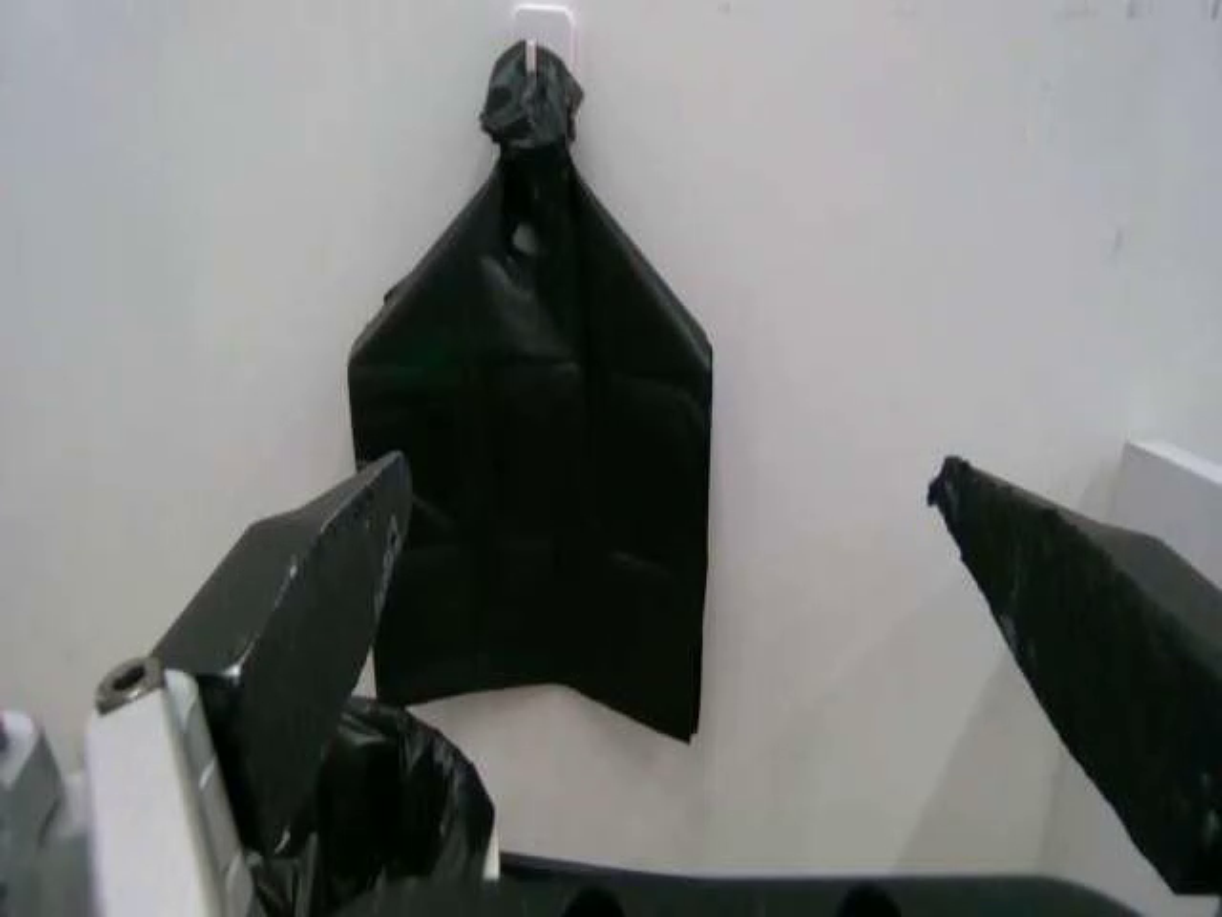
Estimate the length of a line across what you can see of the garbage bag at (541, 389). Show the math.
Physical size ~ 28.7 cm
Edges: (349, 383), (710, 395)
Size in the image = sqrt((710 - 349)**2 + (395 - 383)**2) = 361 px
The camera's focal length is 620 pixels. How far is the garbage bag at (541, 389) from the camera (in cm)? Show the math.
Depth = focal length * physical size / size in the image = 620 * 28.7 / 361 = 49.3 cm
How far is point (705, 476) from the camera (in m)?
0.478
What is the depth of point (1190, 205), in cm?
44.8
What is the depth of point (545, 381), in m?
0.505
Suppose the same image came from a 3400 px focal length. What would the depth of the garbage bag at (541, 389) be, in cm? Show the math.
Depth = focal length * physical size / size in the image = 3400 * 28.7 / 361 = 270.3 cm
